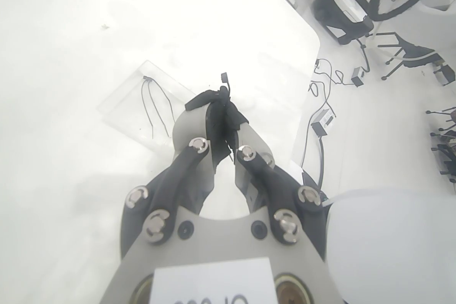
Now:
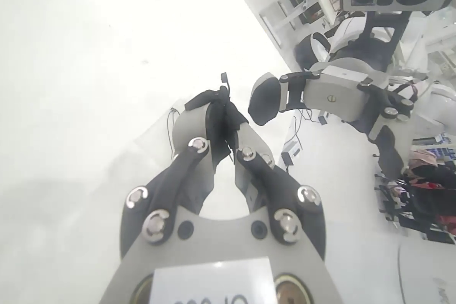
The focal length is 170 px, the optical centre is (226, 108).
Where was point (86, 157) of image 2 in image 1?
[41, 143]
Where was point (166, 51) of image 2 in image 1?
[131, 11]
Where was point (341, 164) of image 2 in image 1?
[386, 127]
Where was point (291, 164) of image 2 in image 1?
[324, 134]
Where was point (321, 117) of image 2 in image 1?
[355, 78]
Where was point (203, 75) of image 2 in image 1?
[184, 35]
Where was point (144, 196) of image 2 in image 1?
on the gripper
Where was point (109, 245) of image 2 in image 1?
[84, 239]
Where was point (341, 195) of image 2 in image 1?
[389, 160]
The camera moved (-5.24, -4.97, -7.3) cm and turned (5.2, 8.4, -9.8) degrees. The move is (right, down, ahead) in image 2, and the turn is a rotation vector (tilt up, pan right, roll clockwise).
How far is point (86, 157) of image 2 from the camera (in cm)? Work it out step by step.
Same point in image 1: (41, 143)
Lens distortion: small
Without the rotation = (41, 143) rotated by (-5.2, -8.4, 9.8) degrees = (-34, 126)
Shift in x = -34 - 86 = -120 px
Pixels from centre = -34 - 226 = -260 px
Depth = (focal length × move right - pixels from centre × move ahead) / shift = (170 × (-5.24) - (-260) × (-7.3)) / (-120) = (-890.8 - 1898) / (-120) = -2788.8 / (-120) = 23.2 cm
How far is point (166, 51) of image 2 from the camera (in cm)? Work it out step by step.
Same point in image 1: (131, 11)
Lens distortion: small
Without the rotation = (131, 11) rotated by (-5.2, -8.4, 9.8) degrees = (120, 6)
Shift in x = 120 - 166 = -46 px
Pixels from centre = 120 - 226 = -106 px
Depth = (focal length × move right - pixels from centre × move ahead) / shift = (170 × (-5.24) - (-106) × (-7.3)) / (-46) = (-890.8 - 773.8) / (-46) = -1664.6 / (-46) = 36.2 cm
